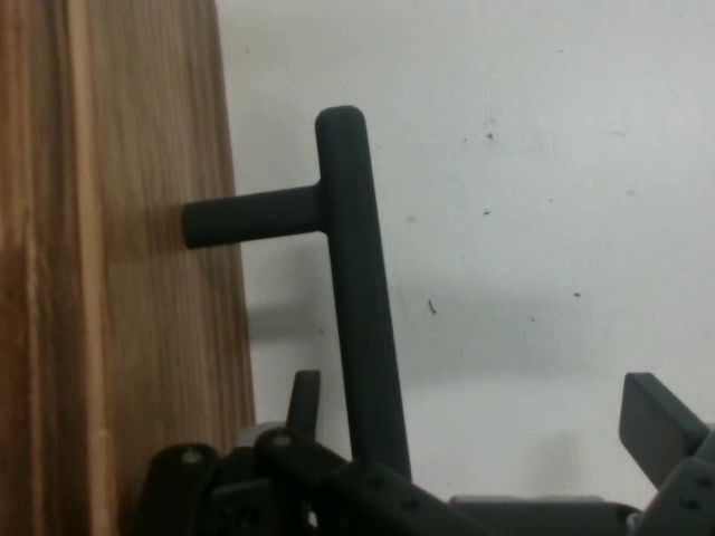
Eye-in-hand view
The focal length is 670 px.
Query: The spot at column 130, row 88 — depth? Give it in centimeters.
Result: 16.7 cm
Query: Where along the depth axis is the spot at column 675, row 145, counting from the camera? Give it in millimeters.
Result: 258 mm
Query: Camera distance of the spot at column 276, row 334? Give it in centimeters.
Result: 26.3 cm
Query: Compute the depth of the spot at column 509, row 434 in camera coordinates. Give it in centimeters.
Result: 24.6 cm
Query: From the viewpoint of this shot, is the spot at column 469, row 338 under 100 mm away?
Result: no
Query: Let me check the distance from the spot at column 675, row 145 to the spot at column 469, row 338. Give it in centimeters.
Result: 10.7 cm
